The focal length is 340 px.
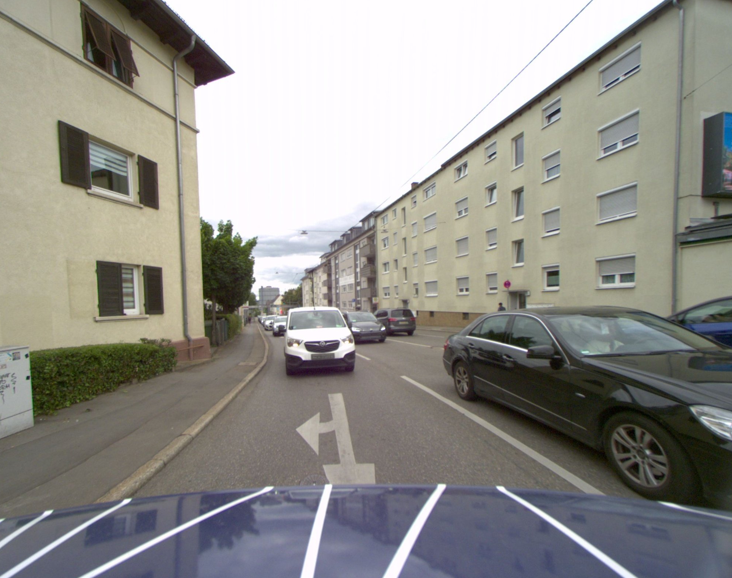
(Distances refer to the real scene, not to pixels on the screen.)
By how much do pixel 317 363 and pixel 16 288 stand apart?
20.1 feet

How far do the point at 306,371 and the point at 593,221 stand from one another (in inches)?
620

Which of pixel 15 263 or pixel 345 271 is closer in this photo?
pixel 15 263

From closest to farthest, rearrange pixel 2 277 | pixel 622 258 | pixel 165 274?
1. pixel 2 277
2. pixel 165 274
3. pixel 622 258

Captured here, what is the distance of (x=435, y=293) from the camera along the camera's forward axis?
30.2 metres

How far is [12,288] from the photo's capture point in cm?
566

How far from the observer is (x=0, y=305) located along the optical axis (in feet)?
17.9

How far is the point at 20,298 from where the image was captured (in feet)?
19.0

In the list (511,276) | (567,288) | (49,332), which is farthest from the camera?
(511,276)

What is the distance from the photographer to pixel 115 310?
7542 mm

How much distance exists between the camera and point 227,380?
7738mm

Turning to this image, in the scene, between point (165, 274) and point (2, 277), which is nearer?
point (2, 277)

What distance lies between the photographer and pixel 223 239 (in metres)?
15.8

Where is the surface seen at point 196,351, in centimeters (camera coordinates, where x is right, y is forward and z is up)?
(-522, 959, -189)

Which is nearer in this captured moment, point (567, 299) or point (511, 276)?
point (567, 299)

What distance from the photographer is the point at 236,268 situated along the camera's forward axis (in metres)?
14.2

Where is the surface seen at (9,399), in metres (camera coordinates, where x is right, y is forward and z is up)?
(-4.31, 3.48, -1.32)

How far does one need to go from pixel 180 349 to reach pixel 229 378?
95.5 inches

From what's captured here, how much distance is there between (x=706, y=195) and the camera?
44.8 ft

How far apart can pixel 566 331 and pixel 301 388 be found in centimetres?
507

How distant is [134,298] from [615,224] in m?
18.7

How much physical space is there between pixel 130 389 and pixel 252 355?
722 cm

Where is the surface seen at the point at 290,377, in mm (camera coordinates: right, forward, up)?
(-1940, 8089, -2234)
